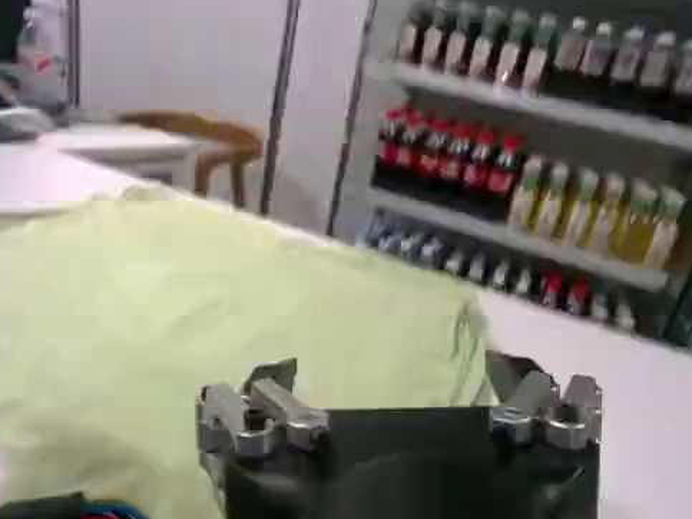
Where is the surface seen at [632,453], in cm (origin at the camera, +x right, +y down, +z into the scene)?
(18.2, 12.3, 28.3)

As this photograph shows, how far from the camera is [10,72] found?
1.00m

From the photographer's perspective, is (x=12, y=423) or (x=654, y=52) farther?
(x=654, y=52)

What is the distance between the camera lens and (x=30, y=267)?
1.297 ft

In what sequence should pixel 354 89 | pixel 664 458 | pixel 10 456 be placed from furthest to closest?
pixel 354 89
pixel 664 458
pixel 10 456

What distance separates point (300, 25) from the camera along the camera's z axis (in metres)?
2.05

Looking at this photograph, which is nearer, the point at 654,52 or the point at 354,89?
the point at 654,52

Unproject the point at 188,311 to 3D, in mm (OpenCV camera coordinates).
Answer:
(-119, 40, 369)

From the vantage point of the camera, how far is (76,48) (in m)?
2.60

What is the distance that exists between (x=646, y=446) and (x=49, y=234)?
1.680 ft

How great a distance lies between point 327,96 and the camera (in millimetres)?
2098

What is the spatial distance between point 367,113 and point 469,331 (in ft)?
3.70

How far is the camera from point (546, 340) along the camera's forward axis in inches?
15.54

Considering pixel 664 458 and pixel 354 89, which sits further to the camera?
pixel 354 89

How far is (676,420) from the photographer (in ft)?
1.04

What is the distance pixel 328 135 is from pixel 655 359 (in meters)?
1.92

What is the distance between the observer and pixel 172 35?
236.0 centimetres

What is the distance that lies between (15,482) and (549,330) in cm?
38.4

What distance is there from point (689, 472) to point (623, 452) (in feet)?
0.13

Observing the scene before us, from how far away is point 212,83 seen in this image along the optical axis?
2.35m

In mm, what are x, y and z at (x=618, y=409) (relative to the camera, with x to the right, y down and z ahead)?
(196, 107, 322)

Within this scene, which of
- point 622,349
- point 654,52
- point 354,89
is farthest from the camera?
point 354,89

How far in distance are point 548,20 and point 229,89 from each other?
159.6 centimetres
